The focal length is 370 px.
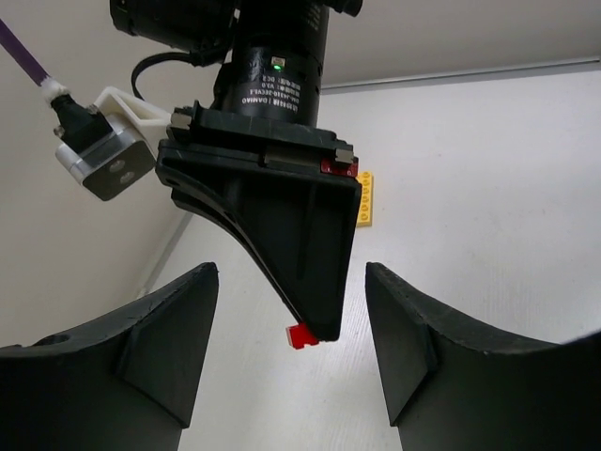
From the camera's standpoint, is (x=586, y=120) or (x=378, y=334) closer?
(x=378, y=334)

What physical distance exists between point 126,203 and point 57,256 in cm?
12.7

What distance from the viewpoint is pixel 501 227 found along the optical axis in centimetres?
44.2

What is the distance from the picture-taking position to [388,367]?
0.361 feet

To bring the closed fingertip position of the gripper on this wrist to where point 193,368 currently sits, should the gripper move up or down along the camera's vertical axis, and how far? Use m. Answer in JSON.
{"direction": "down", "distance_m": 0.029}

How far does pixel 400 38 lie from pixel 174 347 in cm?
71.5

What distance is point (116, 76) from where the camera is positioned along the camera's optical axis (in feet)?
1.740

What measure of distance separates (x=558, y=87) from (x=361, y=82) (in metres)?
0.335

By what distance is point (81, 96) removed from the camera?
1.583 feet

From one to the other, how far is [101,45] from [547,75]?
2.205 feet

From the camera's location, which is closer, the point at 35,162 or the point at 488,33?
the point at 35,162

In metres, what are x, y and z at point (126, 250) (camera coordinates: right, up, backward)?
(-0.276, -0.031, -0.571)

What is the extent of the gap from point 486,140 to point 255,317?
0.414 metres

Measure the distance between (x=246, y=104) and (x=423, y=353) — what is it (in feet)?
0.512

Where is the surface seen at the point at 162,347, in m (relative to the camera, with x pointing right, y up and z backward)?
(-0.037, -0.030, -0.096)

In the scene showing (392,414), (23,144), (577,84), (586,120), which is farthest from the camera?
(577,84)

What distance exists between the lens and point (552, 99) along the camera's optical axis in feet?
1.774

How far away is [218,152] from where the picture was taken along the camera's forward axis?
178 mm

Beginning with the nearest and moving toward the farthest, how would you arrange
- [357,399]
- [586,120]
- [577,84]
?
[357,399] < [586,120] < [577,84]

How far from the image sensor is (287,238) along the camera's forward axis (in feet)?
0.611

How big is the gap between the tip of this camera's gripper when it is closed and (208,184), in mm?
65

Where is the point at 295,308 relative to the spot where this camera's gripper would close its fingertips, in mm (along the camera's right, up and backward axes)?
(2, -23, -35)

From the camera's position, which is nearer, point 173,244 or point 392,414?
point 392,414

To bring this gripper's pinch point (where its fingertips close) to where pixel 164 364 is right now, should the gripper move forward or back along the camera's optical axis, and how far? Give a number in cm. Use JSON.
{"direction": "back", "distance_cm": 5.3}

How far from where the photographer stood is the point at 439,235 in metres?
0.463

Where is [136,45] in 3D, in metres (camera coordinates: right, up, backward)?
(-0.253, 0.281, -0.552)

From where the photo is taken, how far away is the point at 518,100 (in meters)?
0.561
